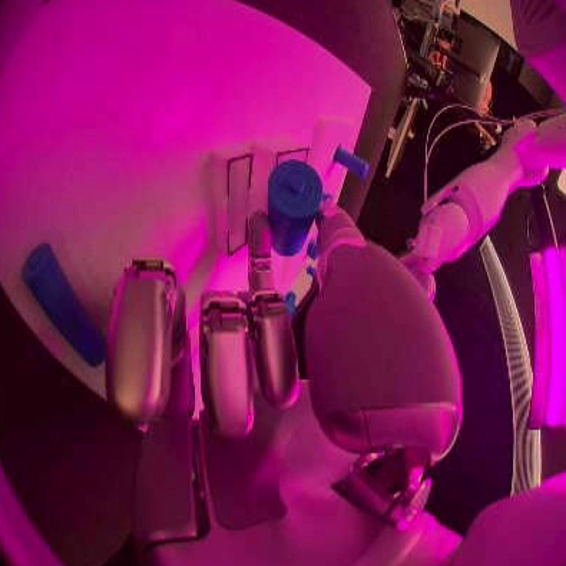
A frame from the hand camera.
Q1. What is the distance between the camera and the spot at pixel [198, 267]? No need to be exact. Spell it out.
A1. Thirteen centimetres

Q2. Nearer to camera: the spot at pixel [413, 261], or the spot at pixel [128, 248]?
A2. The spot at pixel [128, 248]

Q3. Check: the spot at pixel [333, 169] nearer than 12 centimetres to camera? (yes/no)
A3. No

